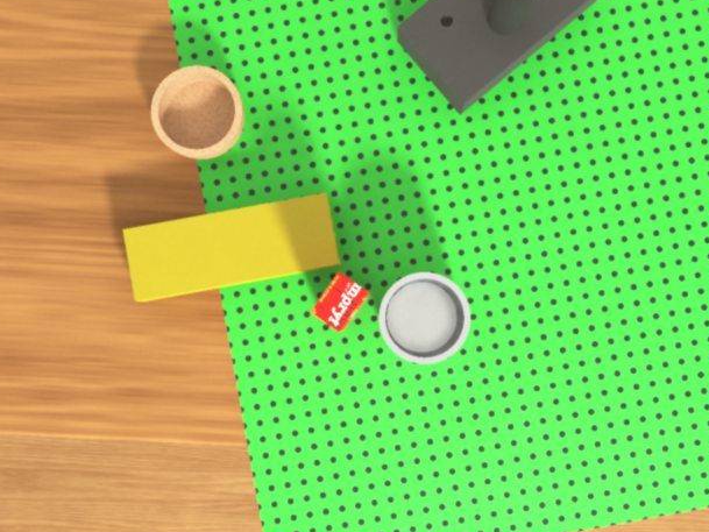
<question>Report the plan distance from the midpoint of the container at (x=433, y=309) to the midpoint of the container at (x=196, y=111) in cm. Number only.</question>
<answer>16.3</answer>
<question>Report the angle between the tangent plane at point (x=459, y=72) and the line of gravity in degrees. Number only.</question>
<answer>90</answer>
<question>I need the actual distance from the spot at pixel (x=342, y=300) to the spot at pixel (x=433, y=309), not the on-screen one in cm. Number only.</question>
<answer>7.9</answer>
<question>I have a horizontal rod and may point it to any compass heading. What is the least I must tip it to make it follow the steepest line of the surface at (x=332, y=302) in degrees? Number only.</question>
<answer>0</answer>
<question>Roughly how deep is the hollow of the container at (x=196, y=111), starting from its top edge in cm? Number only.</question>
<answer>1.7</answer>
